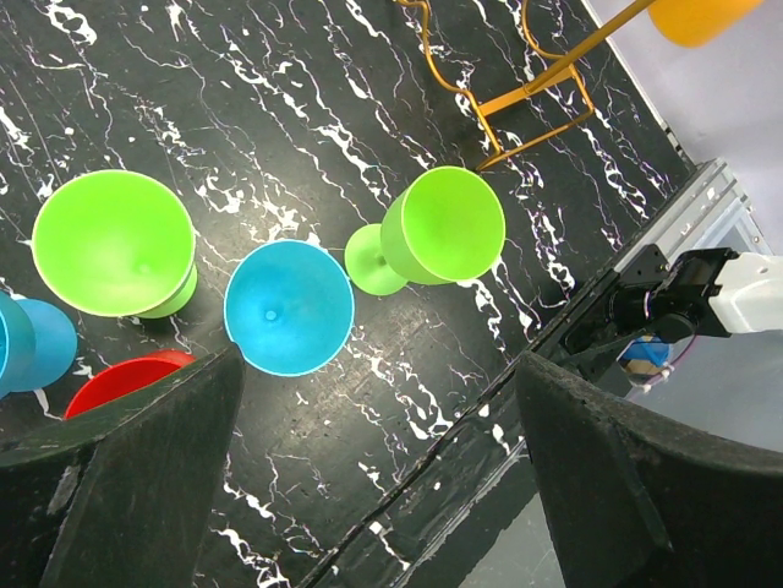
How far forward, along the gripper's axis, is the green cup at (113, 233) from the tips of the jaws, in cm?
Roughly 15.5 centimetres.
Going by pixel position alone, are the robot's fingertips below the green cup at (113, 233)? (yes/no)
Yes.
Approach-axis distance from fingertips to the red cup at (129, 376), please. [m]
Roughly 0.062 metres.
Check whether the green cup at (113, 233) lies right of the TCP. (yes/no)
No.
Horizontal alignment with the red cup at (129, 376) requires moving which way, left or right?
Left.
